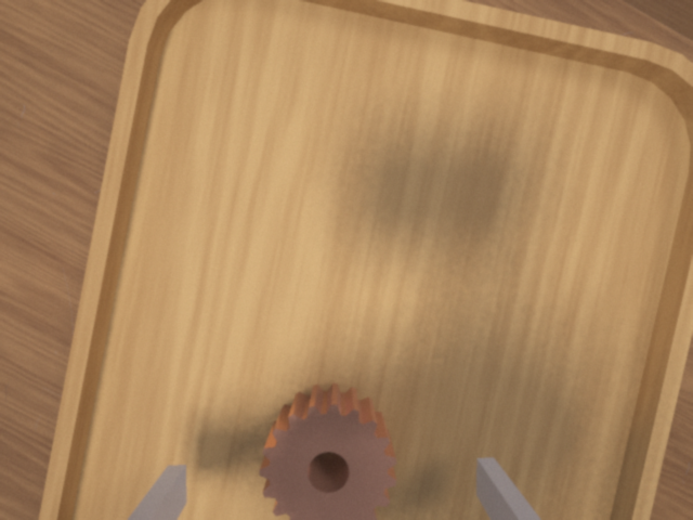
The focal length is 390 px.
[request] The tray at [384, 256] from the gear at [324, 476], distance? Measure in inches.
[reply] 3.4 inches
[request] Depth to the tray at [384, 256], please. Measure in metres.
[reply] 0.155 metres
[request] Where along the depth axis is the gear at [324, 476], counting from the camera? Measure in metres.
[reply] 0.145 metres
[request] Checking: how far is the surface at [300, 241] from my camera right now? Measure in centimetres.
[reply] 15.4 centimetres
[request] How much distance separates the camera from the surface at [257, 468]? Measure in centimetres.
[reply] 15.6 centimetres
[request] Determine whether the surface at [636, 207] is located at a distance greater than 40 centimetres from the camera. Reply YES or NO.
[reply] NO
